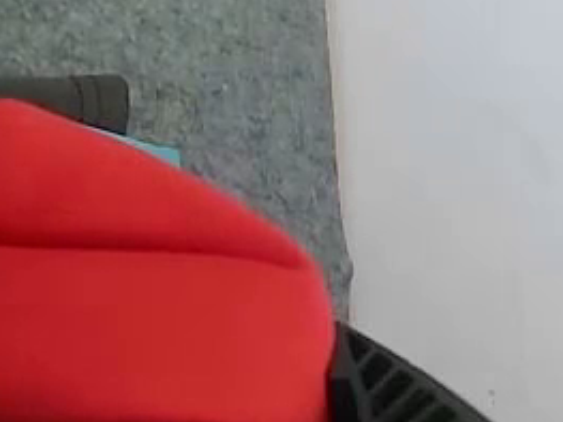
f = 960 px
Of the surface at (x=474, y=277) and the surface at (x=183, y=354), the one farther from the camera is the surface at (x=474, y=277).
The camera depth at the surface at (x=142, y=236) is 0.116 m.
The range from the camera to the surface at (x=450, y=211) is 0.479 m.
The 3D distance between the surface at (x=337, y=403) and the surface at (x=474, y=277) comes to 0.358 m.
The surface at (x=491, y=166) sits 0.468 m from the camera.
The 3D distance between the surface at (x=183, y=354) and the surface at (x=491, y=166) comes to 0.377 m.
The depth of the surface at (x=442, y=43) is 0.495 m.
